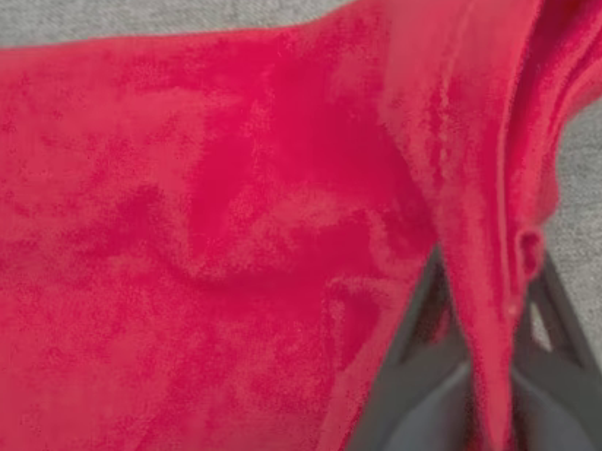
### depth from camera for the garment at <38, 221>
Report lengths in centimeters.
Measured from the camera, the garment at <38, 221> is 15.7 centimeters away.

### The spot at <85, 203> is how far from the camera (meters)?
From the viewpoint of this photo, the spot at <85, 203> is 0.155 meters away.

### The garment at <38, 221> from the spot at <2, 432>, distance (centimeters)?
The Euclidean distance from the garment at <38, 221> to the spot at <2, 432> measures 4.0 centimeters.

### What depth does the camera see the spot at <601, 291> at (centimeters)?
From where the picture was taken, the spot at <601, 291> is about 13.7 centimeters away.

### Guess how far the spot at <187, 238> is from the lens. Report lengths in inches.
The spot at <187, 238> has a depth from the camera of 5.9 inches.

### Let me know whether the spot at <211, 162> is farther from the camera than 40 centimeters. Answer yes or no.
No

